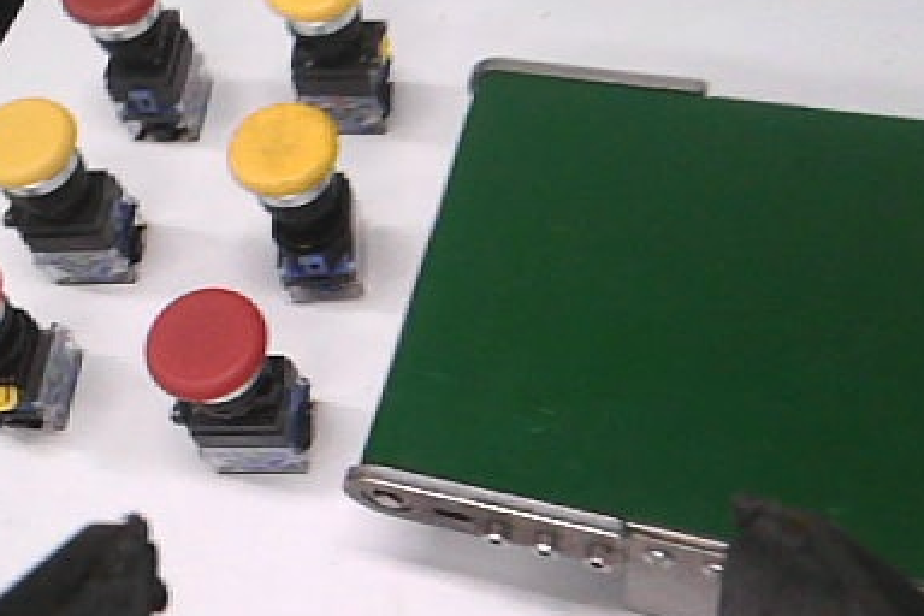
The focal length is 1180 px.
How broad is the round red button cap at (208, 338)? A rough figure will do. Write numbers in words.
thirty-six millimetres

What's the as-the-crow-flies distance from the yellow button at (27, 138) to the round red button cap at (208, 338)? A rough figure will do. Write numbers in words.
one hundred ten millimetres

